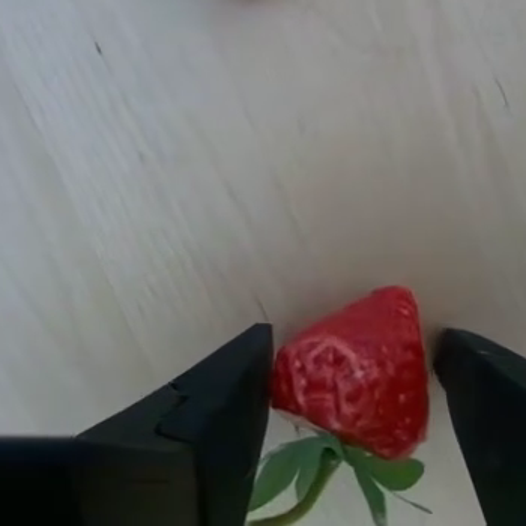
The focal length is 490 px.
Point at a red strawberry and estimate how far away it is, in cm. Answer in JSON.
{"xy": [350, 367], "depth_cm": 8.8}
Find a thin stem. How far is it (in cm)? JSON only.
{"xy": [323, 472], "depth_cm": 11.3}
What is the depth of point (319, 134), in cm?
10.9
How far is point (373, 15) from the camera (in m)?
0.105
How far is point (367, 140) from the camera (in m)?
0.108
